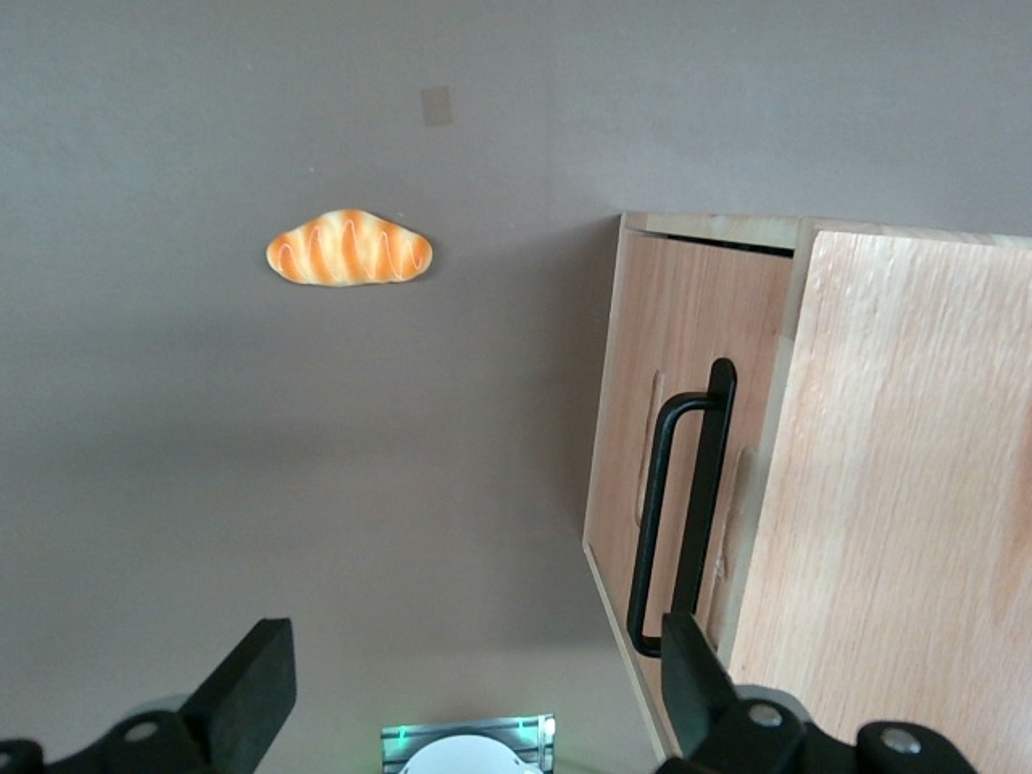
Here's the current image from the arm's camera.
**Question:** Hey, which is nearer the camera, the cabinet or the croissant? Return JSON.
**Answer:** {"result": "cabinet"}

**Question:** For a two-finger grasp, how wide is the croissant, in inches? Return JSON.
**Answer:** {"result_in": 2.4}

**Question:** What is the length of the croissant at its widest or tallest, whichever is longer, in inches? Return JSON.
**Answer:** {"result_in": 5.3}

